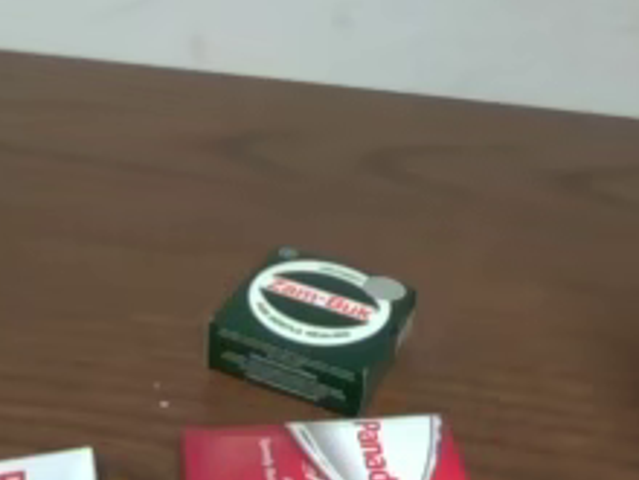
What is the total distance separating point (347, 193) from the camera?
0.501 meters

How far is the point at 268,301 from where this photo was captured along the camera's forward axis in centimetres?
37.1

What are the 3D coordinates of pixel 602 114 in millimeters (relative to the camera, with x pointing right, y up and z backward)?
(192, 84, -622)

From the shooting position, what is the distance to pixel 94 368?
37.0cm

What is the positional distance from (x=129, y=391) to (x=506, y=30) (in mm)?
356

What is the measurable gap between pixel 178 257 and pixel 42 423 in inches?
4.52

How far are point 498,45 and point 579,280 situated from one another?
20.9cm

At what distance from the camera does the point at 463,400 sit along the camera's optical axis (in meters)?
0.371

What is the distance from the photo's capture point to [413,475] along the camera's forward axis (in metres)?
0.292

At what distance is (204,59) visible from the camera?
24.11 inches

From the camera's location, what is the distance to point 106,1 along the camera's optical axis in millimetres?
596

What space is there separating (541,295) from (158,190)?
0.198 meters

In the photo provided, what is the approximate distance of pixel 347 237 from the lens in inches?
18.28

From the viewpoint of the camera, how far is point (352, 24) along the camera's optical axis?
1.955ft

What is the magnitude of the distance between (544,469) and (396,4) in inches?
13.38

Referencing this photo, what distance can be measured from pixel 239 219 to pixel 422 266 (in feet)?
0.304

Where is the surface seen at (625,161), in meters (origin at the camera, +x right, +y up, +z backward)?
(0.190, 0.048, -0.568)

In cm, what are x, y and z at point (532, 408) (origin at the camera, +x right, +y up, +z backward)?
(8.5, -6.7, -36.8)
